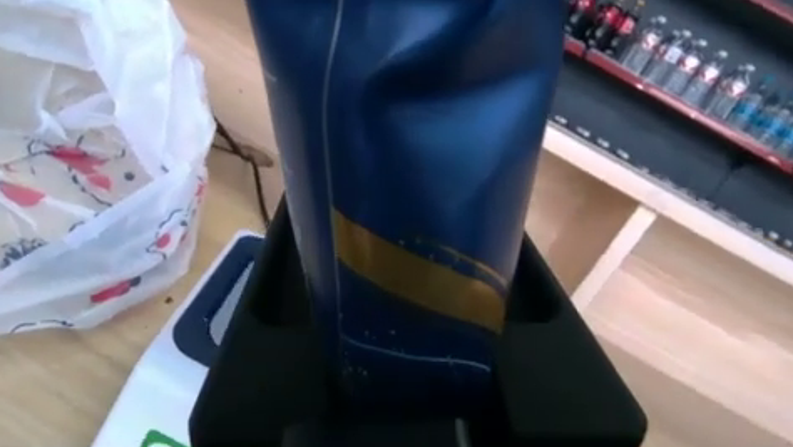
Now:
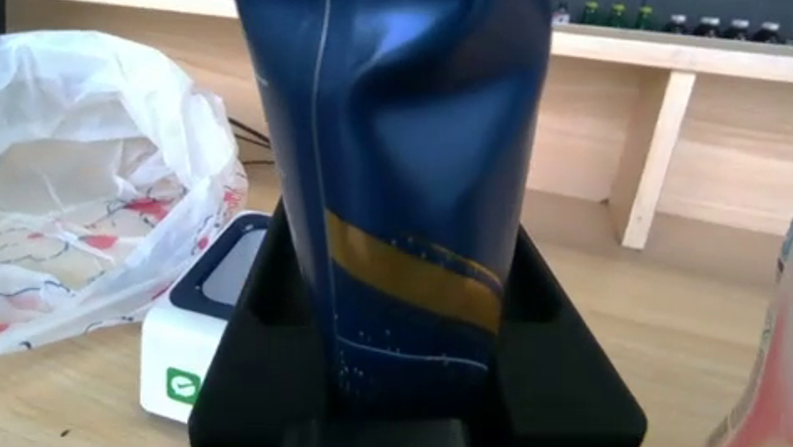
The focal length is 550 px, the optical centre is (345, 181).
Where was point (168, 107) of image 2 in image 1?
[144, 56]
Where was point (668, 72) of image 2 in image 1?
[636, 205]
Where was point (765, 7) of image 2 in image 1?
[624, 137]
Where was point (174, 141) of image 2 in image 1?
[139, 97]
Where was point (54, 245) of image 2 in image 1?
out of view
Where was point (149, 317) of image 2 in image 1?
[153, 364]
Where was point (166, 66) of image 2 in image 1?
[163, 11]
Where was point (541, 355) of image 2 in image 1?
on the gripper
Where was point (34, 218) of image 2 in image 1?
out of view
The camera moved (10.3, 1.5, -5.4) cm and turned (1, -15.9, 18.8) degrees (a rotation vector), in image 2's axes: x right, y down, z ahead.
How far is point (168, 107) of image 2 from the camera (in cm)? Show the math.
Match in image 1: (144, 56)
Lens distortion: small
Without the rotation = (144, 56) rotated by (-1, 15.9, -18.8) degrees = (277, 116)
Shift in x = 277 − 168 = 109 px
Pixels from centre = 277 − 345 = -68 px
Depth = (focal length × move right − pixels from centre × move ahead) / shift = (550 × 10.3 − (-68) × (-5.4)) / 109 = (5665 − 367.2) / 109 = 5297.8 / 109 = 48.6 cm
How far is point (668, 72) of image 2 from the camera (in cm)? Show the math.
Match in image 1: (636, 205)
Lens distortion: small
Without the rotation = (636, 205) rotated by (-1, 15.9, -18.8) degrees = (860, 76)
Shift in x = 860 − 668 = 192 px
Pixels from centre = 860 − 345 = 515 px
Depth = (focal length × move right − pixels from centre × move ahead) / shift = (550 × 10.3 − 515 × (-5.4)) / 192 = (5665 − (-2781)) / 192 = 8446 / 192 = 44.0 cm
